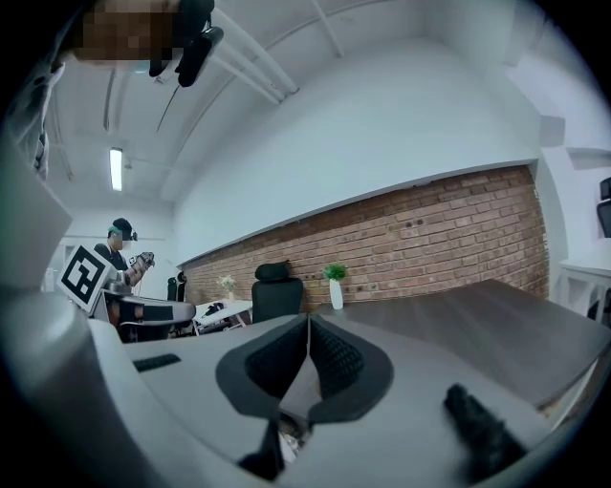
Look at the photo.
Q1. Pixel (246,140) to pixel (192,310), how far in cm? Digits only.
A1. 192

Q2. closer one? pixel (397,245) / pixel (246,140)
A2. pixel (397,245)

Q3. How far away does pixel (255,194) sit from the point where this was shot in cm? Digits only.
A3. 130

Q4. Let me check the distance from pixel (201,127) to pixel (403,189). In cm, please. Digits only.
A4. 265

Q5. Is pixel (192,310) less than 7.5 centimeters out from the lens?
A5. nope

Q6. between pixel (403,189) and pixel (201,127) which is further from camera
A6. pixel (201,127)

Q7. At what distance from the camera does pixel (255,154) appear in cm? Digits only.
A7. 134

